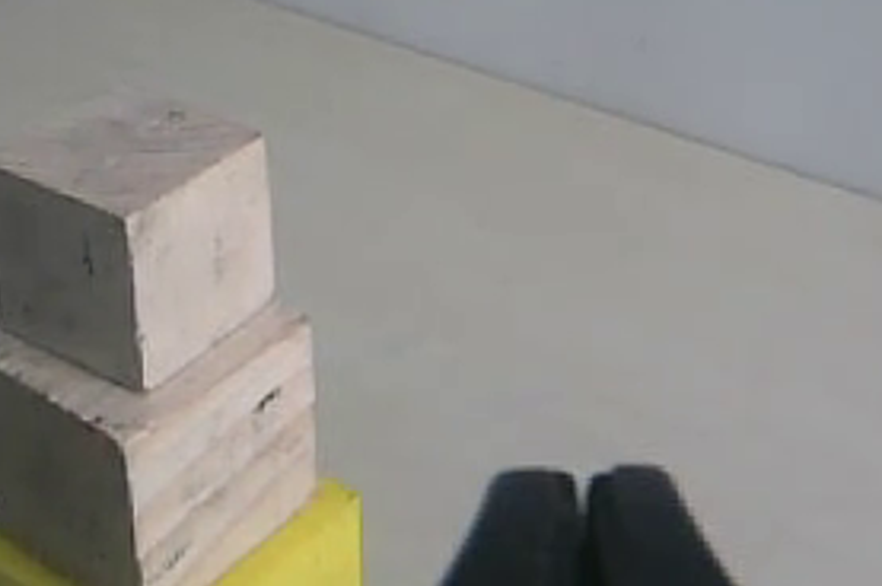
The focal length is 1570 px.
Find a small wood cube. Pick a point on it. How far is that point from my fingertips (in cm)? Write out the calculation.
Where the fingertips would meet: pixel (582, 585), depth ~ 12.0 cm
Small wood cube: pixel (132, 256), depth ~ 28.4 cm
Ahead = object depth - fingertip depth = 28.4 - 12.0 = 16.4 cm
Right of the fingertips ~ -7.9 cm
Down from the fingertips ~ -1.3 cm
Distance = sqrt(ahead**2 + right**2 + down**2) = sqrt(16.4**2 + (-7.9)**2 + (-1.3)**2) = 18.2 cm
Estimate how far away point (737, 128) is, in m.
0.76
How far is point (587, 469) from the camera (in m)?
0.56
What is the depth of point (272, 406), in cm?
32.0
